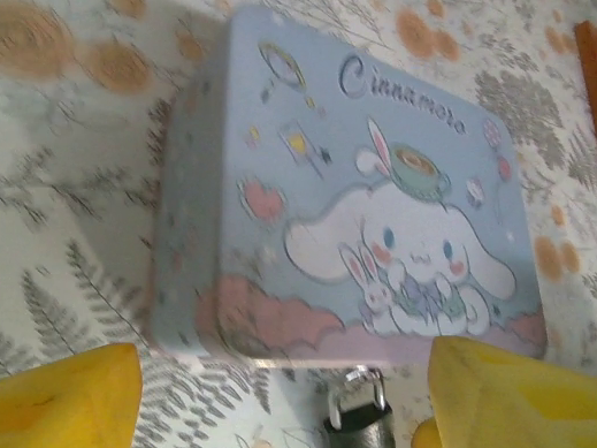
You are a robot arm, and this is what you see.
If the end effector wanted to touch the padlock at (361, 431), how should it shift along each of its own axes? 36 mm to the right; 108 mm down; 64 mm forward
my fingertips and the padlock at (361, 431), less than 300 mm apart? Yes
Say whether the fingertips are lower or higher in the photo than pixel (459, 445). Higher
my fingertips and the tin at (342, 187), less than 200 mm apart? Yes
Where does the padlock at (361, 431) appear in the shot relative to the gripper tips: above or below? Below
